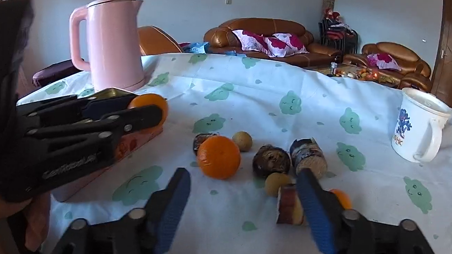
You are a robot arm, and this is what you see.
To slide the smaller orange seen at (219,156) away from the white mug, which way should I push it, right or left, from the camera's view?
Left.
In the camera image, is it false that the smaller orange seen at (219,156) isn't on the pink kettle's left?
No.
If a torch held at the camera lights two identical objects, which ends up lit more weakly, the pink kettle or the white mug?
The pink kettle.
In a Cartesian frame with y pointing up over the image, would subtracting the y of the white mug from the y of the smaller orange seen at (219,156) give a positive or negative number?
Negative.
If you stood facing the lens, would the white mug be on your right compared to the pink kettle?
No.
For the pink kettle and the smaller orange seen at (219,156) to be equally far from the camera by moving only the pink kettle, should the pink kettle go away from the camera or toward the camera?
Toward the camera.
